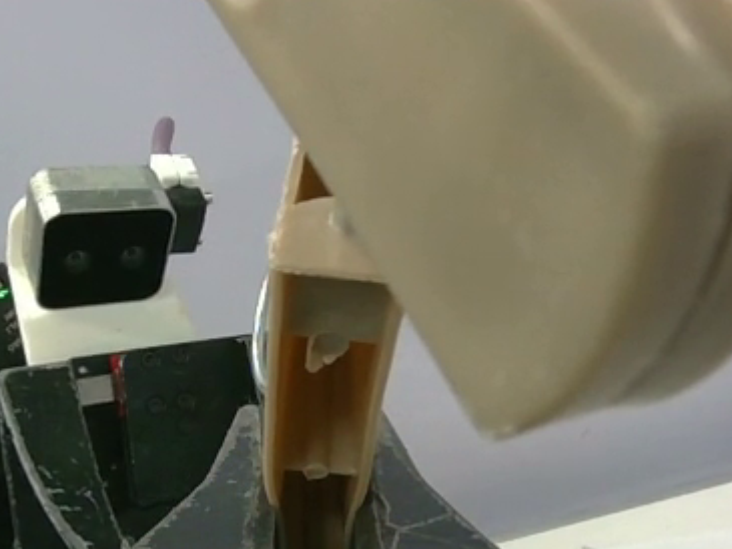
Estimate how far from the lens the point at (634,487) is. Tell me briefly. The depth at the point at (634,487) is 86.2 centimeters.
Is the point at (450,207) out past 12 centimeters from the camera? nope
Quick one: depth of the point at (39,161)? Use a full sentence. In camera coordinates, the point at (39,161) has a depth of 67.8 centimeters.
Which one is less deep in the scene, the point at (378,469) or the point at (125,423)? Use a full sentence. Depth-wise, of the point at (378,469) and the point at (125,423), the nearer is the point at (378,469).
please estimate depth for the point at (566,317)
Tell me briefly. The depth of the point at (566,317) is 6.2 centimeters.
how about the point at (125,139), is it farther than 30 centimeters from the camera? yep
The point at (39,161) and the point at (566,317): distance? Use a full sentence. In the real scene, the point at (39,161) and the point at (566,317) are separated by 67.9 centimeters, point to point.
